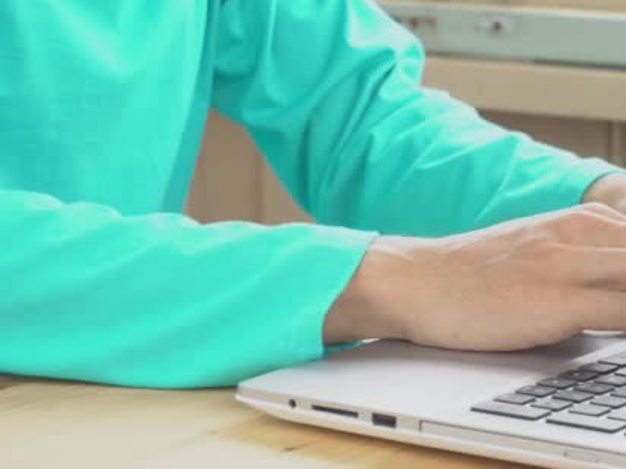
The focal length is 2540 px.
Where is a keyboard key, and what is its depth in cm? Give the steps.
Position in the image: (587, 422)
Edge pixels: (546, 419), (625, 427)
Span in the image = √((625 - 546)² + (427 - 419)²) = 79 px
Physical span ≈ 3.3 cm
Distance = focal length · physical span / span in the image = 2540 · 3.3 / 79 = 106.1 cm
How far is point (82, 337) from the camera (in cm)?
120.2
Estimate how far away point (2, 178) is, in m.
1.397
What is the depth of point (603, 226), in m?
1.196
